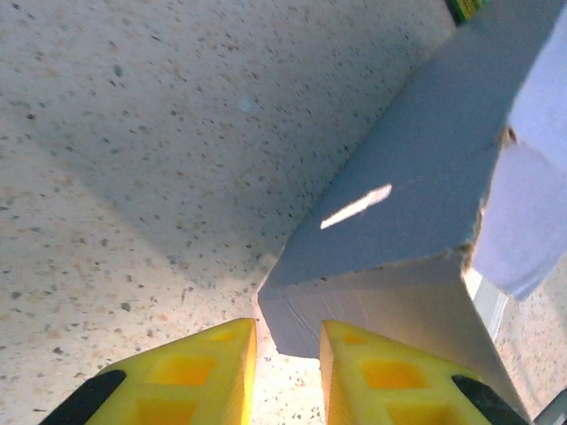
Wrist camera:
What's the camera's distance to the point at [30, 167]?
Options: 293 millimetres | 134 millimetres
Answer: 134 millimetres
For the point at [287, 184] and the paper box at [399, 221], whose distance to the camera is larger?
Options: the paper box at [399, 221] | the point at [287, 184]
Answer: the point at [287, 184]
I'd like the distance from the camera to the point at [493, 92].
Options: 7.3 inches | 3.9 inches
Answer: 3.9 inches
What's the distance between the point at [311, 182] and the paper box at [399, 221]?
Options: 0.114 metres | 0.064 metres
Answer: 0.114 metres
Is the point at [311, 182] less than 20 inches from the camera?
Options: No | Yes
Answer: Yes
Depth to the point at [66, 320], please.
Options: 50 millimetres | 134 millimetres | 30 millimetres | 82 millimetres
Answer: 134 millimetres
